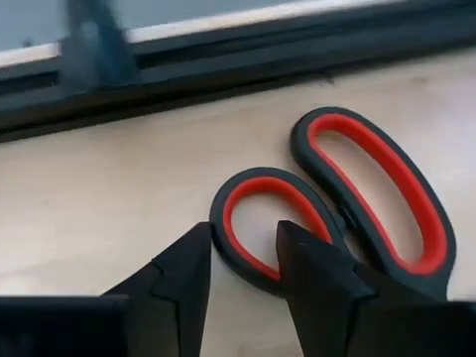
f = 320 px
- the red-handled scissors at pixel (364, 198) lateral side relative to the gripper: Right.
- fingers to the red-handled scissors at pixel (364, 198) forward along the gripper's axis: 5 mm.
